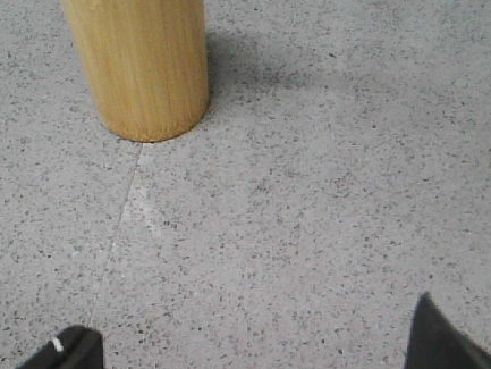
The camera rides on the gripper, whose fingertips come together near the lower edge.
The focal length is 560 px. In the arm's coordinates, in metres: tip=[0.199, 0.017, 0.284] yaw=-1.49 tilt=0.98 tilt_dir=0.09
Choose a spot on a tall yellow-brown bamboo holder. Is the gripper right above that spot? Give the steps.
Tall yellow-brown bamboo holder: at (133, 5)
Going straight down, the gripper lands: below the picture
Gap right in the picture ≈ -0.058 m
Gap up in the picture ≈ 0.208 m
Picture right, in the arm's axes = (cos(yaw), sin(yaw)) = (cos(-1.49), sin(-1.49)) = (0.081, -0.997)
Picture up, in the arm's axes = (-sin(yaw), cos(yaw)) = (0.997, 0.081)
Move = gap right × picture right + gap up × picture up = -0.058 × (0.081, -0.997) + 0.208 × (0.997, 0.081) = (0.203, 0.075) m
Goal = tip + move = (0.199, 0.017) + (0.203, 0.075) = (0.402, 0.092) m
Length of the move = √(0.203² + 0.075²) = 0.216 m
Lined up (within 0.02 m)? 0.216 ≥ 0.02, so no
